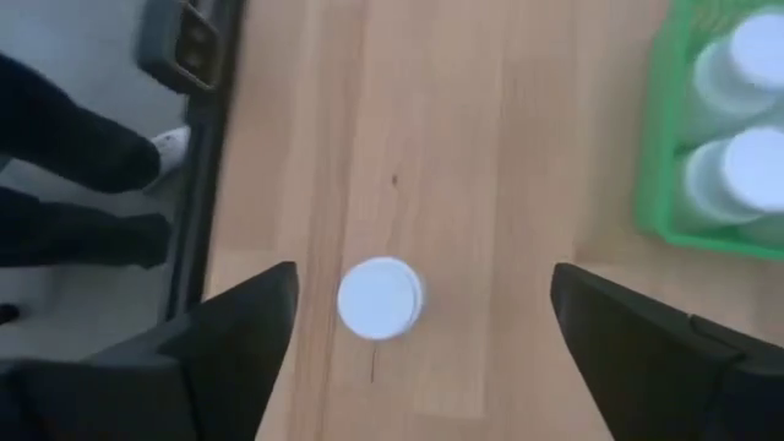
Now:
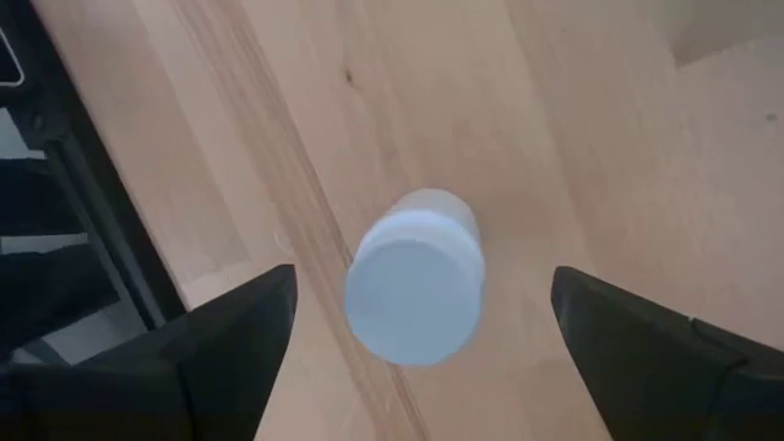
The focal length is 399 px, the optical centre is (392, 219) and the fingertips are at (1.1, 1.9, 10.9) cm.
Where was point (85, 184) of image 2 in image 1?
[200, 157]
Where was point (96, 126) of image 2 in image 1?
[228, 129]
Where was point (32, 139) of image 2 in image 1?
[191, 118]
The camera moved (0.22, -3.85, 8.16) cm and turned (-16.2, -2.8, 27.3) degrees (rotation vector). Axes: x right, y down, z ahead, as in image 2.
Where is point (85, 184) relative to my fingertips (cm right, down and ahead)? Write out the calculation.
Match in image 1: (200, 157)
Lens distortion: small
With the camera's turn undone = (200, 157) rotated by (16.2, 2.8, -27.3) degrees = (180, 138)
Disparity in x = 180 − 85 = 95 px
Pixels from centre = 180 − 392 = -212 px
Depth = (focal length × move right − pixels from centre × move ahead) ÷ disparity = (399 × 0.22 − (-212) × 8.16) ÷ 95 = (87.78 − (-1729.92)) ÷ 95 = 1817.7 ÷ 95 = 19.1 cm
Right of the camera ≈ -14.9 cm
Down from the camera ≈ -1.7 cm
From the fingertips = (right, down, depth) − fingertips = (-14.9, -1.7, 19.1) − (1.1, 1.9, 10.9) = (-16.0, -3.6, 8.2) cm
Is that point where the fingertips would close? no
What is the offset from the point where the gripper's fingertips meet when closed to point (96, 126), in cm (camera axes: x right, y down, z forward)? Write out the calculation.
Match in image 1: (228, 129)
Lens distortion: small
With the camera's turn undone = (228, 129) rotated by (16.2, 2.8, -27.3) degrees = (187, 98)
Disparity in x = 187 − 96 = 91 px
Pixels from centre = 187 − 392 = -205 px
Depth = (focal length × move right − pixels from centre × move ahead) ÷ disparity = (399 × 0.22 − (-205) × 8.16) ÷ 91 = (87.78 − (-1672.8)) ÷ 91 = 1760.58 ÷ 91 = 19.3 cm
Right of the camera ≈ -14.6 cm
Down from the camera ≈ -4.6 cm
From the fingertips = (right, down, depth) − fingertips = (-14.6, -4.6, 19.3) − (1.1, 1.9, 10.9) = (-15.7, -6.5, 8.4) cm
Is that point where the fingertips would close? no
